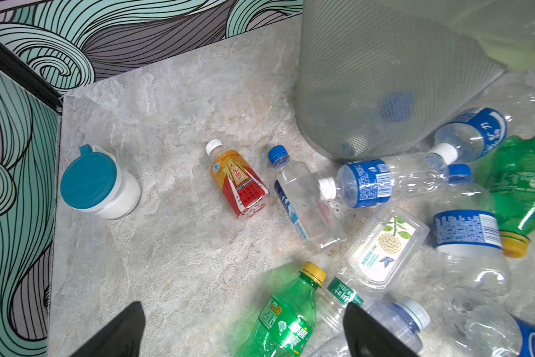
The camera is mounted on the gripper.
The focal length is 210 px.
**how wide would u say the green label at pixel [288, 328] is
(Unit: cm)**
3.5 cm

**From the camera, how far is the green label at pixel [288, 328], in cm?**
23.4 cm

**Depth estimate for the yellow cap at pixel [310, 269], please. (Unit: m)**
0.268 m

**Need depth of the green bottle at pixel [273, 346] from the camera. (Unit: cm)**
23.3 cm

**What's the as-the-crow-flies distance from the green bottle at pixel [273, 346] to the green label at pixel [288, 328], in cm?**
2.4 cm

